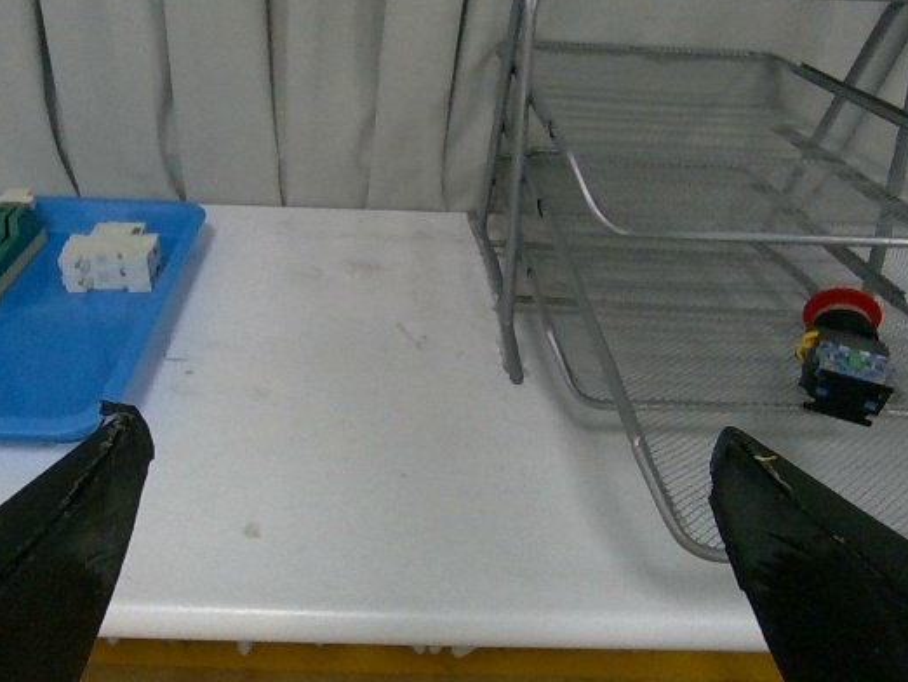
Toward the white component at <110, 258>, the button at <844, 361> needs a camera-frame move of 0.45 m left, 0.06 m up and 0.25 m forward.
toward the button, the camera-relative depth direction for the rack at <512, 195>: closer
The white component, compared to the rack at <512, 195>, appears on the left side in the image.
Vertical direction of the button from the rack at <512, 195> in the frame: down
